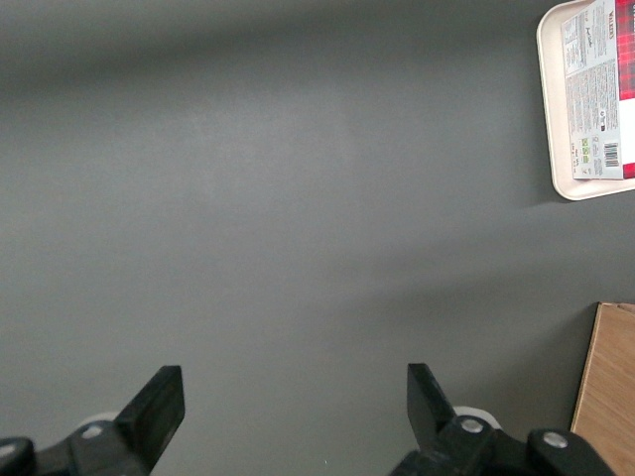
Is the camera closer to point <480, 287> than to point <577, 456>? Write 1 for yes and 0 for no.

0

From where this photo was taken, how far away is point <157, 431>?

11.9 centimeters

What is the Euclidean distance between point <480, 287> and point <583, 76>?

29.6 centimeters

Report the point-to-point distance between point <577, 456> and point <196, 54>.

58.1 centimeters

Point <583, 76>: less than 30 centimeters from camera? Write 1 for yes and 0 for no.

0

